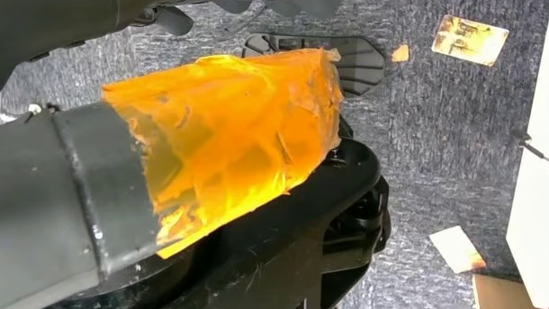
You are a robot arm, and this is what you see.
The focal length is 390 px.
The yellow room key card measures 6 centimeters across.
